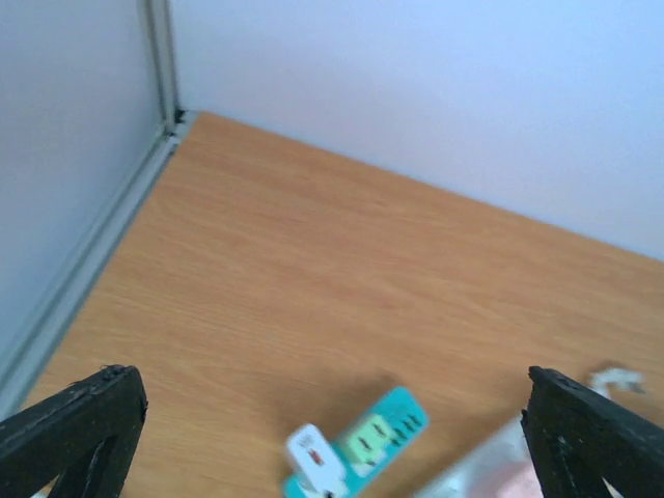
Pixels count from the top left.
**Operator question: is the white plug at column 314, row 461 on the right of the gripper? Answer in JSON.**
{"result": false}

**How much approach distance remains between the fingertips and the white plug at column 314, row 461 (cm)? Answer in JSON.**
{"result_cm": 15.0}

